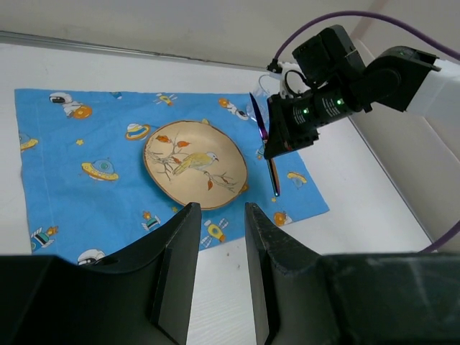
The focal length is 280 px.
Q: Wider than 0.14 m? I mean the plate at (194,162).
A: Yes
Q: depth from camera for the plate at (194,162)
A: 0.541 m
